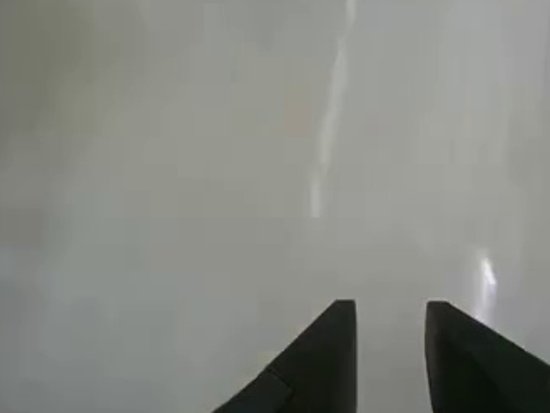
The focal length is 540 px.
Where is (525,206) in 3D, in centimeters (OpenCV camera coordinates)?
(11.3, 0.0, 23.1)

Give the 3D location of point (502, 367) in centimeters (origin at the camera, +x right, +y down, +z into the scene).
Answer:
(3.2, 2.2, 7.1)

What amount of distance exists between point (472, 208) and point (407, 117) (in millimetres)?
53

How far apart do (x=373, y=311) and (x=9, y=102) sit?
0.695 ft

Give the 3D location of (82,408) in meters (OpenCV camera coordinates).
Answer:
(-0.085, 0.091, 0.251)

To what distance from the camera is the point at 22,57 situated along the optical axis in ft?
0.98

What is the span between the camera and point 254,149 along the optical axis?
264mm

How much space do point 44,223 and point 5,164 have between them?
0.125 ft

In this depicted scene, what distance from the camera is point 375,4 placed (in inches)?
10.61

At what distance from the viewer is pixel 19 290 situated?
0.886ft

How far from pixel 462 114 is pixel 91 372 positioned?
0.21 m

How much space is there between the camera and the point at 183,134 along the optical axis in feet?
0.89

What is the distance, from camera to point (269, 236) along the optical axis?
0.827 ft

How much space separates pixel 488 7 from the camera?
257 millimetres

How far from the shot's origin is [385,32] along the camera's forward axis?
0.27 metres

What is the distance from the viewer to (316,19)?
0.27 meters

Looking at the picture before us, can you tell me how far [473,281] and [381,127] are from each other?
83 millimetres
